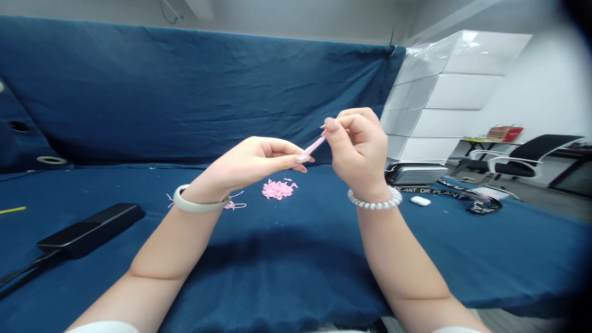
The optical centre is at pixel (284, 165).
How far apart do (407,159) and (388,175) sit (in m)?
0.142

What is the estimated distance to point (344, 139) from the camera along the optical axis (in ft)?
0.479

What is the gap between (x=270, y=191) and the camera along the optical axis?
0.495 metres

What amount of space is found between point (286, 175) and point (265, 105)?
1.334ft

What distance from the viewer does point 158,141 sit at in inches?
26.28

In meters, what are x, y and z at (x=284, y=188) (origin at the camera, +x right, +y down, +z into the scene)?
(0.000, 0.107, 0.521)

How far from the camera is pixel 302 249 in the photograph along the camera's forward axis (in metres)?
0.286

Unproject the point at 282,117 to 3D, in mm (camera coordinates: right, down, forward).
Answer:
(-9, -284, 646)

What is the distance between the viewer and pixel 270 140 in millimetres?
167

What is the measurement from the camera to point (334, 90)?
23.88 inches

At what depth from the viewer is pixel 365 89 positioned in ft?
2.017

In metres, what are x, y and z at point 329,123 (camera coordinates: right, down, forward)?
(0.046, -0.057, 0.147)

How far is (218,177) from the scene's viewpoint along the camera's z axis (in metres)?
0.146

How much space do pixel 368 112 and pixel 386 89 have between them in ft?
2.206

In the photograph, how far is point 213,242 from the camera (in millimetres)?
298

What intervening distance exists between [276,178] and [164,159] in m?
0.608

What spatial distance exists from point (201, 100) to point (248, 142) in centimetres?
57.5
